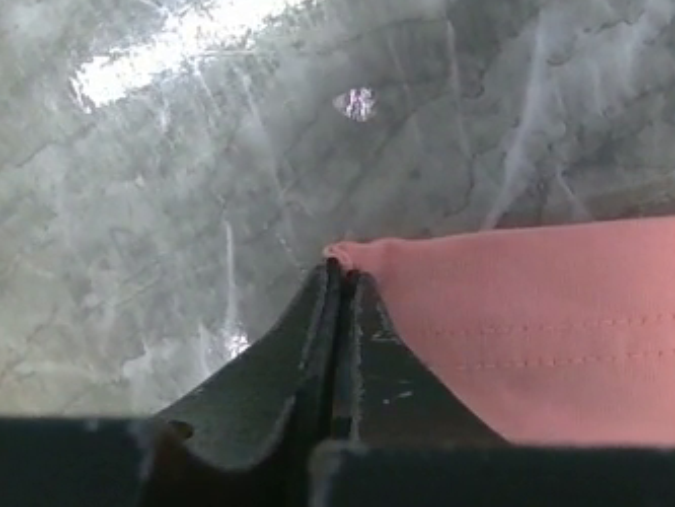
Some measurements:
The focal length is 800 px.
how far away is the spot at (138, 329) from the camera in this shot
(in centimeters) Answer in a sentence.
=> The distance from the camera to the spot at (138, 329) is 16.1 centimeters.
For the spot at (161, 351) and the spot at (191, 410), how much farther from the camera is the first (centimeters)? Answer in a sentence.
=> Subtracting the depth of the spot at (191, 410) from that of the spot at (161, 351) gives 7.8 centimeters.
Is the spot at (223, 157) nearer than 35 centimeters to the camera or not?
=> Yes
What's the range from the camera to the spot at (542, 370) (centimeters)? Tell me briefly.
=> The spot at (542, 370) sits 15.6 centimeters from the camera.
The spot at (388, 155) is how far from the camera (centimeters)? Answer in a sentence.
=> The photo places the spot at (388, 155) at a depth of 14.6 centimeters.
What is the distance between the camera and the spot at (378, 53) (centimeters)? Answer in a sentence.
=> Measured from the camera, the spot at (378, 53) is 13.9 centimeters away.
